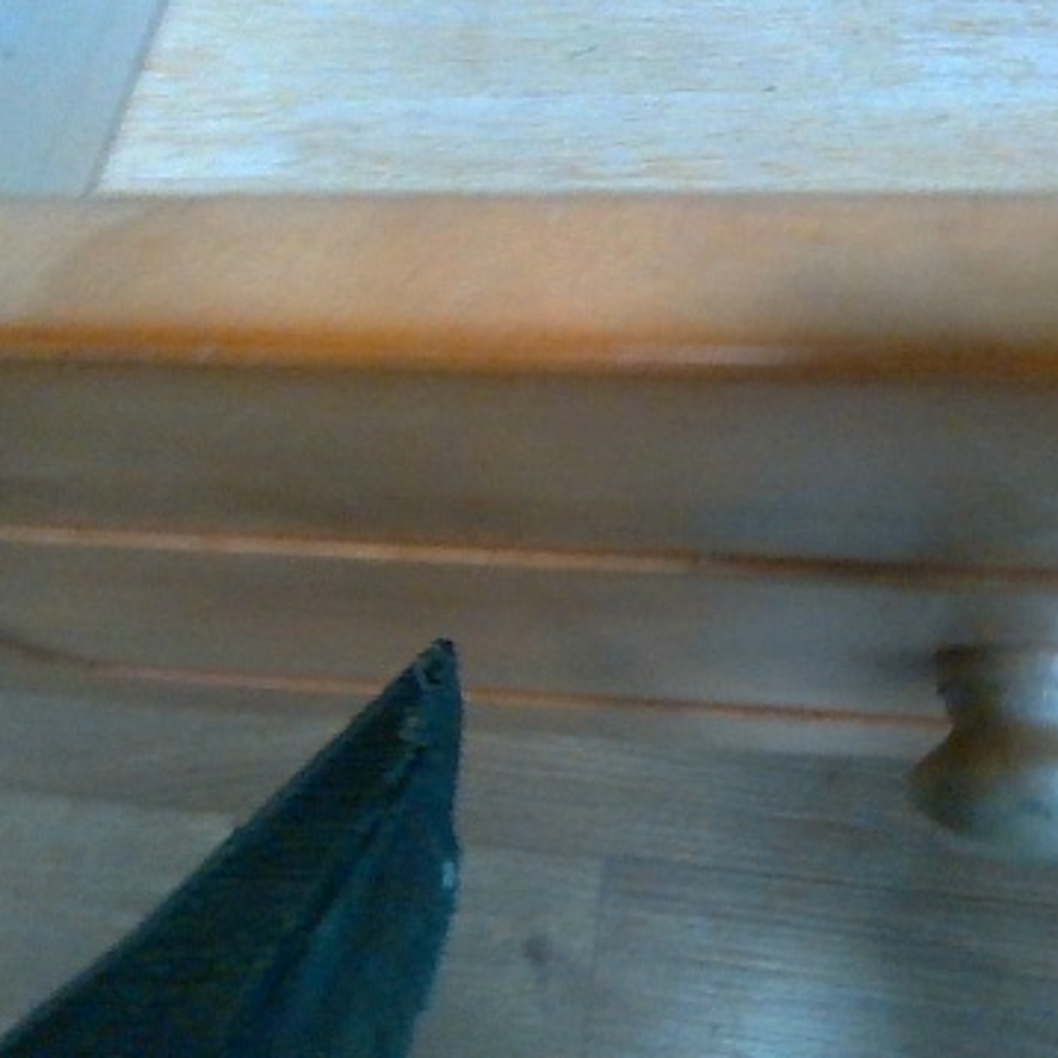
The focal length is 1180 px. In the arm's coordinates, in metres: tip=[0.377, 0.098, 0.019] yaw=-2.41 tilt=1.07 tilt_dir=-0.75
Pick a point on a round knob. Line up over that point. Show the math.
Round knob: pixel (1015, 760)
Where the gripper would land: (852, 998)
Error right in the image ~ 0.021 m
Error up in the image ~ -0.005 m (measured parallel to the ground, though from here the point appears above the landing spot)
Image right, in the arm's axes = (cos(yaw), sin(yaw)) = (cos(-2.41), sin(-2.41)) = (-0.744, -0.668)
Image up, in the arm's axes = (-sin(yaw), cos(yaw)) = (0.668, -0.744)
Move = error right * image right + error up * image up = 0.021 * (-0.744, -0.668) + (-0.005) * (0.668, -0.744) = (-0.019, -0.010) m
New position = tip + move = (0.377, 0.098) + (-0.019, -0.010) = (0.358, 0.088) m
Distance to move = sqrt((-0.019)**2 + (-0.010)**2) = 0.021 m
Lined up already (within 0.02 m)? 0.021 >= 0.02, so no
